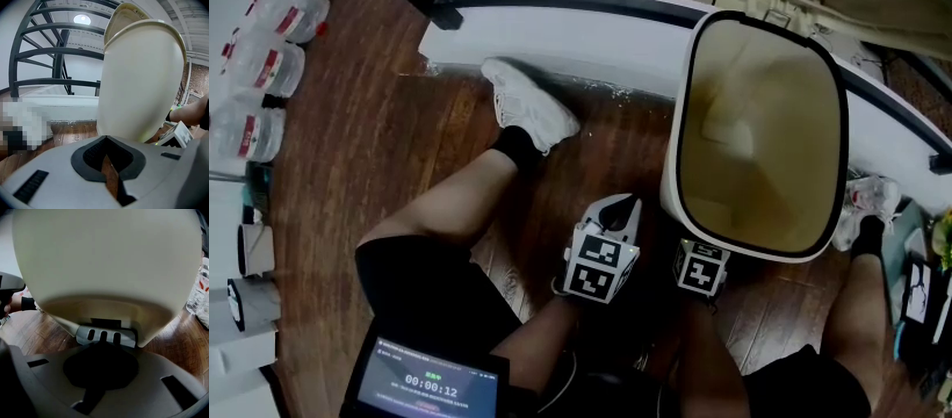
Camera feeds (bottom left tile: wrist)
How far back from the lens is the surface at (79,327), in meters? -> 0.13 meters
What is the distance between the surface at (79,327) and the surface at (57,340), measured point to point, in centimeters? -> 8 centimeters
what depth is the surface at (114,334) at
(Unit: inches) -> 5 inches
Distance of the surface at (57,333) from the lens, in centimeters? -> 14 centimeters
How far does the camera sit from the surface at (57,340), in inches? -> 5 inches
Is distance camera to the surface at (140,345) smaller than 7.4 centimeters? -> no
